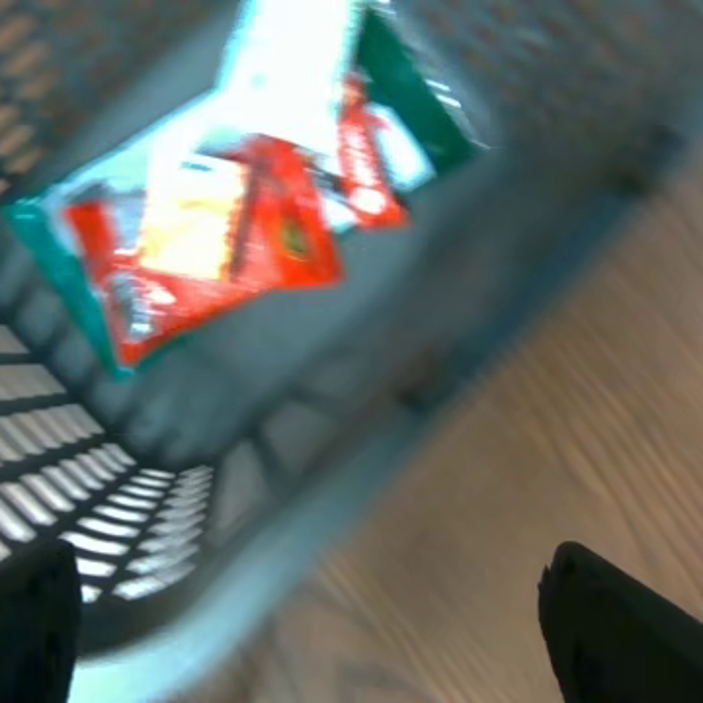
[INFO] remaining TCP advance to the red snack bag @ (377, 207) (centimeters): 37.0
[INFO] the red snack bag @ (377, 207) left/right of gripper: right
